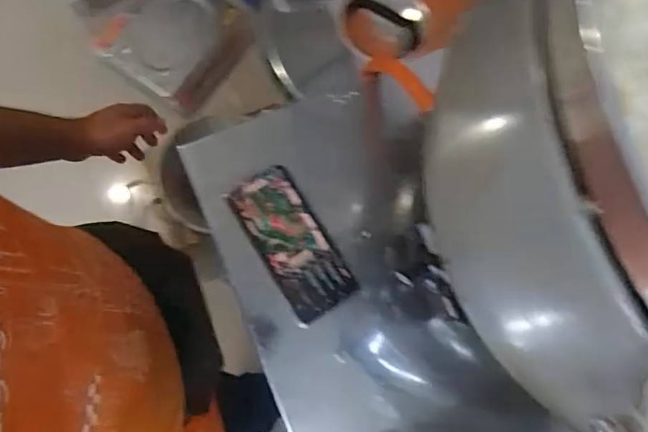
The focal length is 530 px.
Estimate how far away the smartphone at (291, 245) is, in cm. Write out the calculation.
Edge pixels: (251, 176), (333, 308)
Real span across the view: about 16.5 cm
Apparent span = sqrt((333 - 251)^2 + (308 - 176)^2) = 155 px
Depth = focal length * real span / apparent span = 530 * 16.5 / 155 = 56.4 cm
